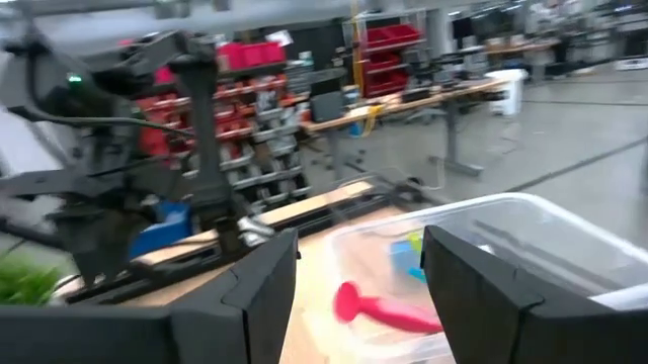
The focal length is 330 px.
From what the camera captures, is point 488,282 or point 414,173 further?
point 414,173

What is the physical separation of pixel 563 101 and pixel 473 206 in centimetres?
525.6

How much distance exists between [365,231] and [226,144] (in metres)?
1.941

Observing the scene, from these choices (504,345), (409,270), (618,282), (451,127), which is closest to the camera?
(504,345)

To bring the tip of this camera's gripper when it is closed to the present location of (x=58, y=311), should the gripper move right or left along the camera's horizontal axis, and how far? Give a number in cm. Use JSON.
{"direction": "left", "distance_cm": 3.9}

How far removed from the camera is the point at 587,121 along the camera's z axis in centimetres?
370.5

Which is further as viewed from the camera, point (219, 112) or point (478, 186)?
point (478, 186)

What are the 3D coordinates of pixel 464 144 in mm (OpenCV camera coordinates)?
(1571, -455, 3703)

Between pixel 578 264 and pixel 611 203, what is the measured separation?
2420 mm

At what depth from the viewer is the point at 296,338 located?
0.438 m

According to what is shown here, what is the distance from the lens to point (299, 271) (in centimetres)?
57.8

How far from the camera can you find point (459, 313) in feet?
0.265

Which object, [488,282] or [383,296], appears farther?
[383,296]

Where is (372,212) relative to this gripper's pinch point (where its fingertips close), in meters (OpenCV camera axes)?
(0.094, 0.046, 0.630)

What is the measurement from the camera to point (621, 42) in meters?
4.982

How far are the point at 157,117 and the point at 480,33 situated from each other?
4935 mm

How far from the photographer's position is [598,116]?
378.6 centimetres

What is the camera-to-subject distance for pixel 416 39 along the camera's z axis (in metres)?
4.865

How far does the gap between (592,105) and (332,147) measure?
365.4 centimetres

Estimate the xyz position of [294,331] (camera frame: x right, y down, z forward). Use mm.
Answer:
(-44, 203, 451)

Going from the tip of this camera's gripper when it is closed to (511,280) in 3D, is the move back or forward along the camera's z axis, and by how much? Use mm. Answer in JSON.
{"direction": "back", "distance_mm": 42}

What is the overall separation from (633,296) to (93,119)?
0.478 metres

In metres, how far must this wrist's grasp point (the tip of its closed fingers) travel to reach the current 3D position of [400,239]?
0.298

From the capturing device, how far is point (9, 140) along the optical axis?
3.732 m

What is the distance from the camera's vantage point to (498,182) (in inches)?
105.53

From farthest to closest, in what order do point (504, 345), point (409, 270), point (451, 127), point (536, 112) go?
1. point (536, 112)
2. point (451, 127)
3. point (409, 270)
4. point (504, 345)

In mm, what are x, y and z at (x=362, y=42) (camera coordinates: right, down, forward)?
(537, -2035, 4699)
